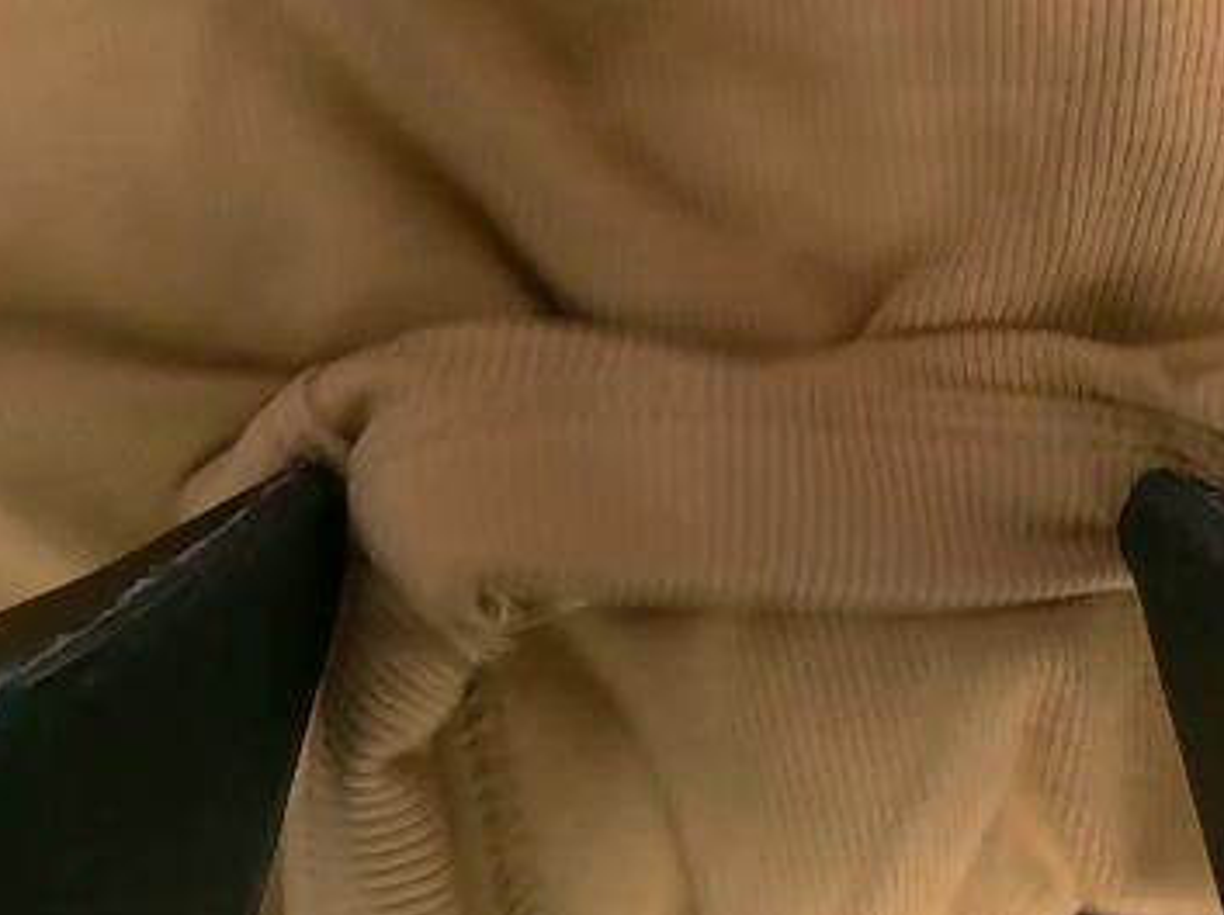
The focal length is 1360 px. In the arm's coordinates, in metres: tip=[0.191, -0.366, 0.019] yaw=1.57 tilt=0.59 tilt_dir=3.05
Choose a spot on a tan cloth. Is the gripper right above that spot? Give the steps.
Tan cloth: at (802, 36)
Spot straight below the gripper: (747, 516)
Offset right in the image ≈ 0.005 m
Offset up in the image ≈ 0.053 m
Image right, in the arm's axes = (cos(yaw), sin(yaw)) = (cos(1.57), sin(1.57)) = (0.001, 1.000)
Image up, in the arm's axes = (-sin(yaw), cos(yaw)) = (-1.000, 0.001)
Move = offset right × image right + offset up × image up = 0.005 × (0.001, 1.000) + 0.053 × (-1.000, 0.001) = (-0.053, 0.005) m
Target = tip + move = (0.191, -0.366) + (-0.053, 0.005) = (0.138, -0.361) m
Length of the move = √((-0.053)² + 0.005²) = 0.053 m
Lined up (within 0.02 m)? 0.053 ≥ 0.02, so no
